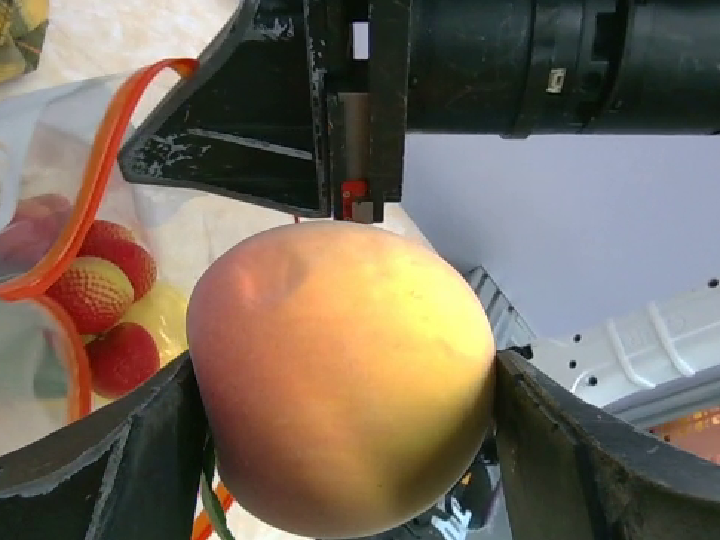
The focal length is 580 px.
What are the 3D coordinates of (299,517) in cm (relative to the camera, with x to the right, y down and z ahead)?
(-1.2, 5.0, 11.4)

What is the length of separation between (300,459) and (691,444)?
78.0 centimetres

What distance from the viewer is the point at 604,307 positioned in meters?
0.760

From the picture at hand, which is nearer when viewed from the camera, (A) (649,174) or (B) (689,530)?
(B) (689,530)

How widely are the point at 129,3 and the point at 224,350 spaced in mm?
582

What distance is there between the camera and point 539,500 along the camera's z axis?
4.20 inches

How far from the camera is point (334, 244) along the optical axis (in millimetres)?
123

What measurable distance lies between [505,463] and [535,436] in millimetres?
25

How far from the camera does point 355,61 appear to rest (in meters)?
0.168

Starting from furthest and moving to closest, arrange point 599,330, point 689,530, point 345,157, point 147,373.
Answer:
point 599,330
point 147,373
point 345,157
point 689,530

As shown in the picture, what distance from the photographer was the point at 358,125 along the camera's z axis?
0.542 ft

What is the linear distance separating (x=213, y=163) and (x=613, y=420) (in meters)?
0.149

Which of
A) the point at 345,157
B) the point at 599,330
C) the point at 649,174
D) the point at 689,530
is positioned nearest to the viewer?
the point at 689,530

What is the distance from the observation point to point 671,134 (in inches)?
6.94

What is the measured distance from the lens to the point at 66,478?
0.234ft

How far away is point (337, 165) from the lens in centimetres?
17.3

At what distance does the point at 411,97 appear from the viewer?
6.55 inches

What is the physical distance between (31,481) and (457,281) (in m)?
0.092

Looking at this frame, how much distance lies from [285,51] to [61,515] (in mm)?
135

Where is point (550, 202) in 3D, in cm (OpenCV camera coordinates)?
(23.5, -8.4, 72.6)

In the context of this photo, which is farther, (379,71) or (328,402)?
(379,71)

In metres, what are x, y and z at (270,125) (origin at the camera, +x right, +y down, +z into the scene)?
(-0.028, -0.046, 0.185)

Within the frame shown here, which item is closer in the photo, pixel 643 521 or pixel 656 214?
pixel 643 521
